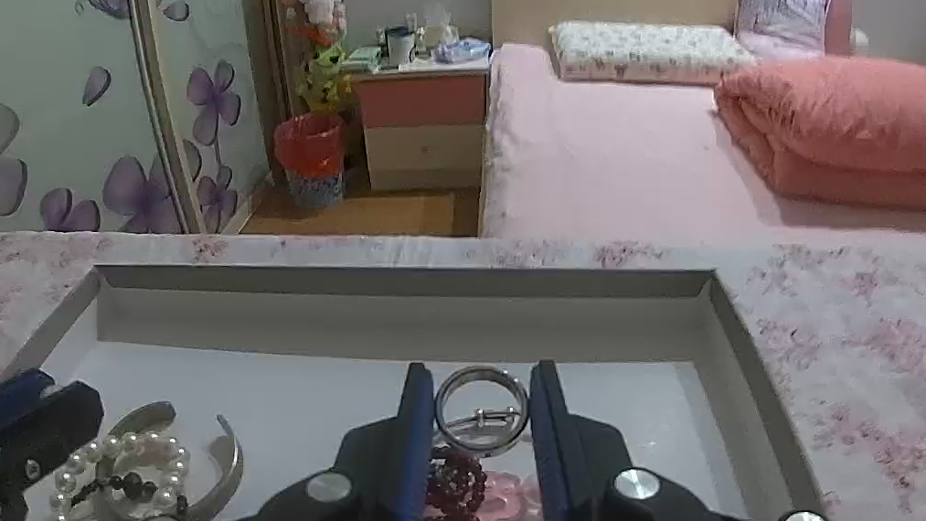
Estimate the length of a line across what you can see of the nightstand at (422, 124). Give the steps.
True size ≈ 45.6 cm
Edge pixels: (420, 60), (425, 188)
Apparent size = √((425 − 420)² + (188 − 60)²) = 128 px
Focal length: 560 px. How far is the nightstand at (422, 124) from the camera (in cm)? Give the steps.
Distance from the camera = focal length × true size ÷ apparent size = 560 × 45.6 ÷ 128 = 199.5 cm
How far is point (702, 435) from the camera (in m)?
0.201
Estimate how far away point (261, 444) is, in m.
0.203
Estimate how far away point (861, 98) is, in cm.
92.0
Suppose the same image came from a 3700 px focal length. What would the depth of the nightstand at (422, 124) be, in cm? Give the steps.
Distance from the camera = focal length × true size ÷ apparent size = 3700 × 45.6 ÷ 128 = 1318.1 cm
